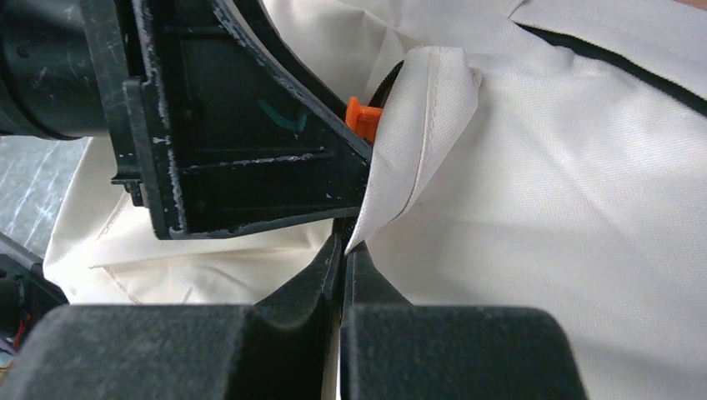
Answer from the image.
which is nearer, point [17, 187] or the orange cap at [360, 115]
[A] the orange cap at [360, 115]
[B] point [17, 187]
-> [A]
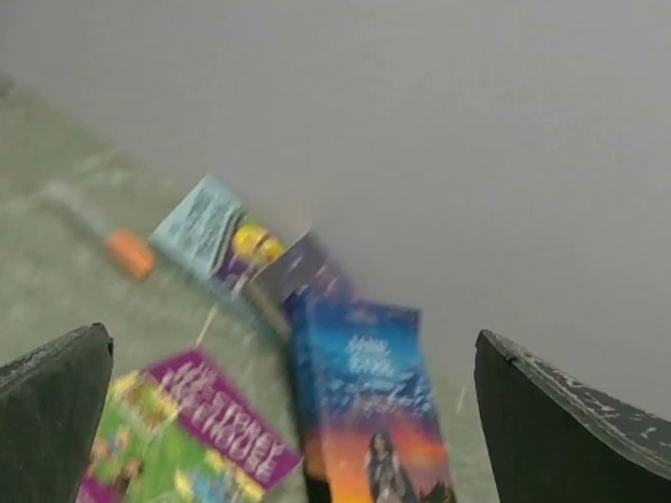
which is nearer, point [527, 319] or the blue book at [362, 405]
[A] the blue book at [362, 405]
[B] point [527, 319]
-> [A]
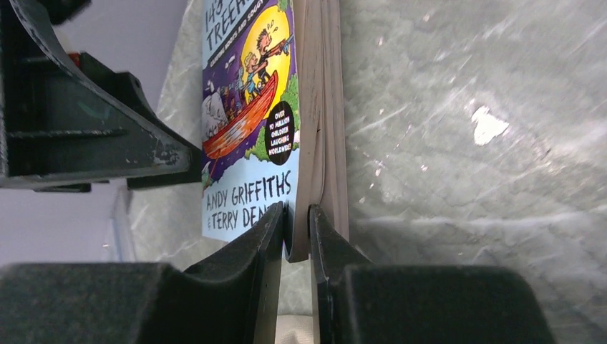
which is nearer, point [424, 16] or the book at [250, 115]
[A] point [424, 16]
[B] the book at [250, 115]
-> [A]
